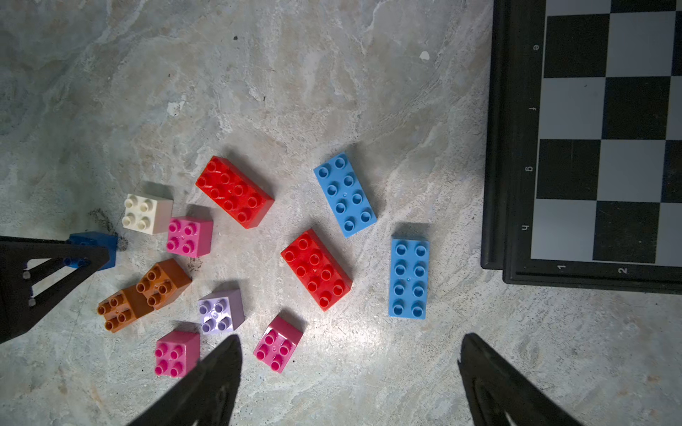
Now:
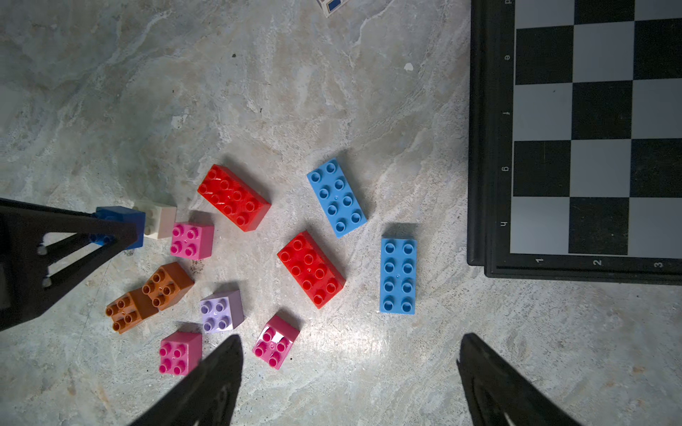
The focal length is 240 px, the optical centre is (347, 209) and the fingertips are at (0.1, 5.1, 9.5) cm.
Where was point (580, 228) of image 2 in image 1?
[606, 233]
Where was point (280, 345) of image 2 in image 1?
[283, 348]
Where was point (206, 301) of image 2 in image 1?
[204, 301]
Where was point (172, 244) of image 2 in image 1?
[168, 240]
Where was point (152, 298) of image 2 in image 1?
[147, 296]
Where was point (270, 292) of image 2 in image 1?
[272, 292]
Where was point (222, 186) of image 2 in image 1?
[222, 180]
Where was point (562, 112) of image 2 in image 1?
[593, 109]
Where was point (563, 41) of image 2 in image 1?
[597, 31]
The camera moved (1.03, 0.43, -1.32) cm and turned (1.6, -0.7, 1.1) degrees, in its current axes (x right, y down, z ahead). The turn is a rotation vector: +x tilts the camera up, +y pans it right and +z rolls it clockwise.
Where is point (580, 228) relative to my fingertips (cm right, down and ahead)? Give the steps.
In image 1: (606, 233)
Lens distortion: small
With the camera's turn undone = (606, 233) rotated by (-1.6, 0.7, -1.1) degrees = (614, 235)
Disparity in x = 614 - 580 = 34 px
Pixels from centre = 614 - 347 = 267 px
Depth = (focal length · move right - pixels from centre · move ahead) / disparity = (240 · 1.03 - 267 · (-1.32)) / 34 = (247.2 - (-352.44)) / 34 = 599.64 / 34 = 17.6 cm
Right of the camera = (x - centre x) · depth / focal length = (580 - 347) · 17.6 / 240 = 17.1 cm
Down from the camera = (y - centre y) · depth / focal length = (228 - 209) · 17.6 / 240 = 1.4 cm
Offset = (right, down, depth) - fingertips = (17.1, 1.4, 17.6) - (0.1, 5.1, 9.5) = (17.0, -3.7, 8.1) cm
Is that point where the fingertips would close? no
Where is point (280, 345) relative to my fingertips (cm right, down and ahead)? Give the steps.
In image 1: (283, 348)
Lens distortion: small
With the camera's turn undone = (283, 348) rotated by (-1.6, 0.7, -1.1) degrees = (288, 358)
Disparity in y = 358 - 345 = 13 px
Pixels from centre = 358 - 209 = 149 px
Depth = (focal length · move down - pixels from centre · move ahead) / disparity = (240 · 0.43 - 149 · (-1.32)) / 13 = (103.2 - (-196.68)) / 13 = 299.88 / 13 = 23.1 cm
Right of the camera ≈ -6.5 cm
Down from the camera ≈ 12.2 cm
Offset = (right, down, depth) - fingertips = (-6.5, 12.2, 23.1) - (0.1, 5.1, 9.5) = (-6.6, 7.1, 13.6) cm
Is that point where the fingertips would close? no
